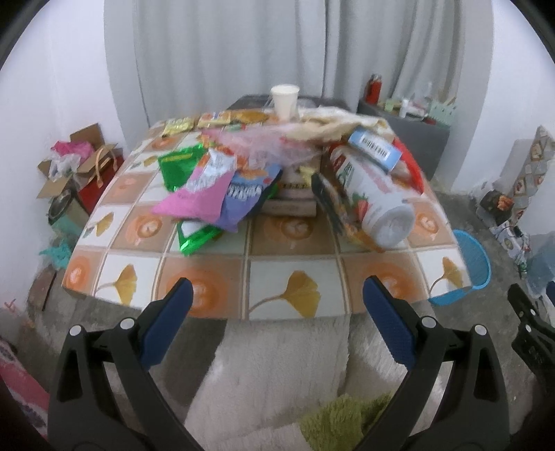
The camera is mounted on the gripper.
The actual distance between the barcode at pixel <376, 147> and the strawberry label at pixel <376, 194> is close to 77 millimeters.
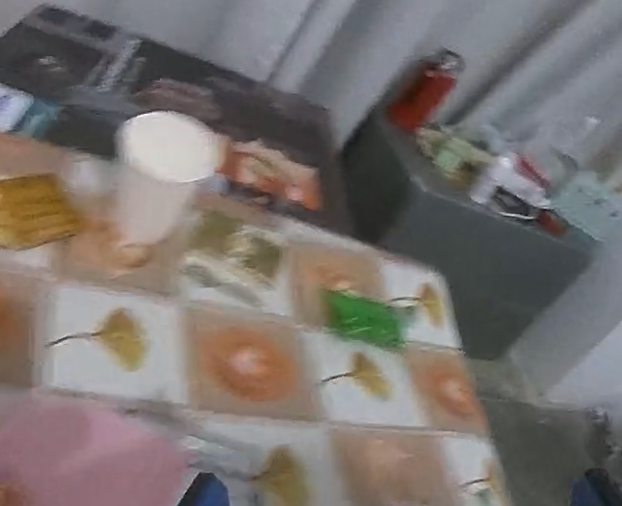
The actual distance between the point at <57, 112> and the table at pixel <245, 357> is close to 406 millimeters.
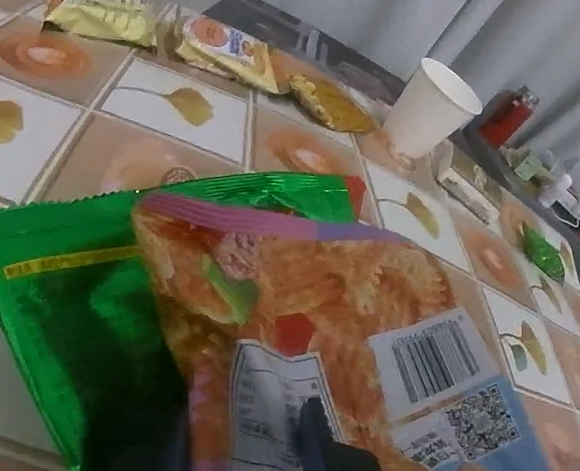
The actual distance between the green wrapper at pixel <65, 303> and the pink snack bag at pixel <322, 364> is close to 79 millimeters.
